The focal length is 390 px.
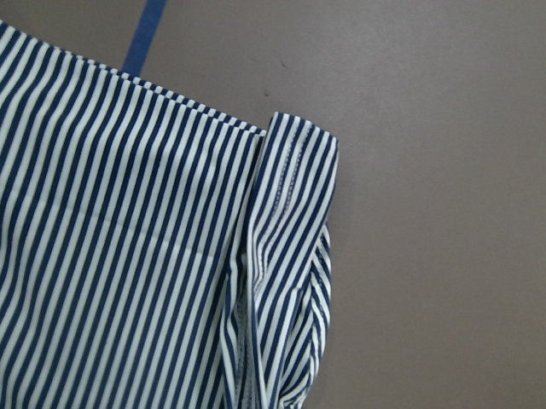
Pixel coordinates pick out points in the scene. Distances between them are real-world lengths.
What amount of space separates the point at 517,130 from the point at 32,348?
0.310m

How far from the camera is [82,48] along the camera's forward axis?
20.8 centimetres

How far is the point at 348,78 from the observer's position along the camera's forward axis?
239 mm

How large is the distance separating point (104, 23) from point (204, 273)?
0.144 meters

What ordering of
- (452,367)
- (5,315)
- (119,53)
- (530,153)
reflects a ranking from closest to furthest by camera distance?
(5,315) < (119,53) < (452,367) < (530,153)

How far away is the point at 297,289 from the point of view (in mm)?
216

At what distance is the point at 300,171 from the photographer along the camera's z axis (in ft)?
0.708

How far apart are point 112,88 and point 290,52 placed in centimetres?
10.2

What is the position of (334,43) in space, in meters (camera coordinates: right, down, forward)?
(0.037, -0.097, 0.239)

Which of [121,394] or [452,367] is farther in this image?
[452,367]

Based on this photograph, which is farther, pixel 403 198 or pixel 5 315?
pixel 403 198

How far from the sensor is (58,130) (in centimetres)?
19.8

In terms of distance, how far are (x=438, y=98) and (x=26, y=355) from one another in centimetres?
27.0

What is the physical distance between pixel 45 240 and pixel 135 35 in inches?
4.63

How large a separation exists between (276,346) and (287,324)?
1.3 centimetres

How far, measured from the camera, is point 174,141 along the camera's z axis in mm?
209

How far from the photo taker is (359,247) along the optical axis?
23.3 centimetres

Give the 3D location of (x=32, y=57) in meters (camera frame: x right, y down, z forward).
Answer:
(-0.122, -0.074, 0.199)

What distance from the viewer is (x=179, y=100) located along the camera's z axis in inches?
8.49

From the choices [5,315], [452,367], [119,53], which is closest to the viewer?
[5,315]

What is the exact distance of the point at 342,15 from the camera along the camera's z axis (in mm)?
242

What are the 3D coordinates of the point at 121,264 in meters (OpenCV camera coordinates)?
(-0.078, 0.031, 0.201)

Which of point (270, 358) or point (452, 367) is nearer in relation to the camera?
point (270, 358)
